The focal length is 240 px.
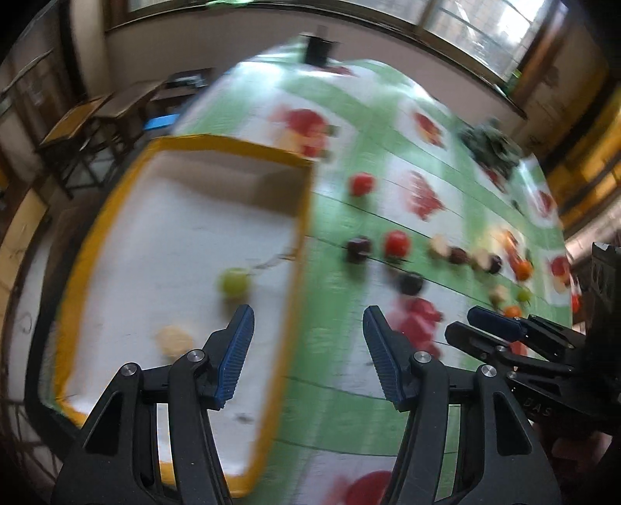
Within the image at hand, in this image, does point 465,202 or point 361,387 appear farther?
point 465,202

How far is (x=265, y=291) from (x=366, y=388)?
12.7cm

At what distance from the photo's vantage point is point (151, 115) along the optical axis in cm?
106.9

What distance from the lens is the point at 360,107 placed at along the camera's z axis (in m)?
0.33

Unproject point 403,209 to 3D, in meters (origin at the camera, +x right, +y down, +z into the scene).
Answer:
(0.122, -0.057, 0.287)

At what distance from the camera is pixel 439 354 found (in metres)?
0.21

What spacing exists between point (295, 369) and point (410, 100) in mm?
512

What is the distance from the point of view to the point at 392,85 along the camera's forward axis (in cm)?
37.5

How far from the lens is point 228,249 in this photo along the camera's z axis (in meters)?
0.21

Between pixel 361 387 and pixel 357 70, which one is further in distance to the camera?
pixel 357 70

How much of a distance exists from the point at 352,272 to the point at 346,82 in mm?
314

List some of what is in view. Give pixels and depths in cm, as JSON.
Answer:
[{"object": "red cherry tomato", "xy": [362, 184], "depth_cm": 26.2}, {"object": "pale yellowish fruit chunk", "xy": [174, 341], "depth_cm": 15.6}, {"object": "green-and-white fruit-print tablecloth", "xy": [349, 389], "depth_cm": 18.5}, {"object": "thin stem", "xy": [266, 264], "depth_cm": 21.6}, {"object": "dark purple round fruit", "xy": [358, 248], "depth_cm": 22.6}]

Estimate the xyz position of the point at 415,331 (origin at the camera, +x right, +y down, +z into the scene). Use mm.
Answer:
(111, 79, 220)

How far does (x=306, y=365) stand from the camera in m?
0.19

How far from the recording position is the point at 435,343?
217 mm

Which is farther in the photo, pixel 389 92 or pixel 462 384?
pixel 389 92

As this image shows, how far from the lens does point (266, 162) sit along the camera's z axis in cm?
23.1

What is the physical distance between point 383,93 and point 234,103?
27.2cm
